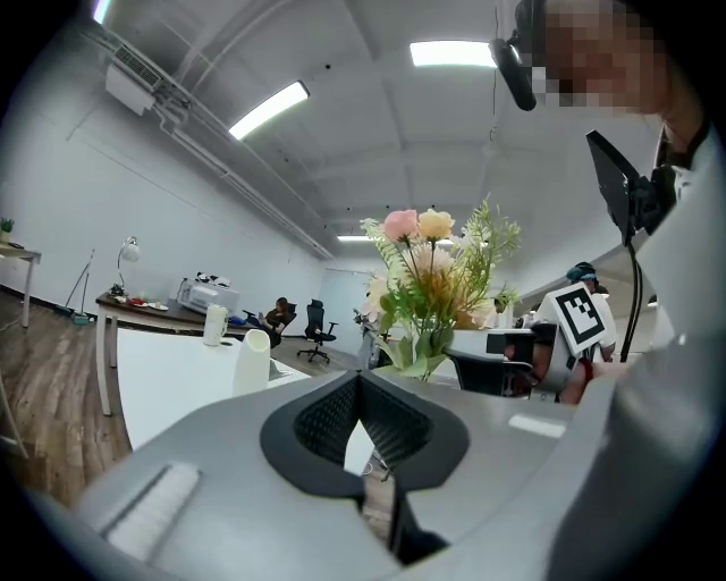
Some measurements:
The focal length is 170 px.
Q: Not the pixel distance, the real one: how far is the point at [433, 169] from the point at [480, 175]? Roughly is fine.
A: 3 feet
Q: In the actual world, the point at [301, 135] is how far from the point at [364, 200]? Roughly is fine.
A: 7 feet
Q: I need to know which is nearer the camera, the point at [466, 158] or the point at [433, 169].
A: the point at [466, 158]
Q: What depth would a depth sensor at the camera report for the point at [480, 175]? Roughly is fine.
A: 8 feet
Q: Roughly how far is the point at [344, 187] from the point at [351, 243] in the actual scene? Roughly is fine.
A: 7 feet
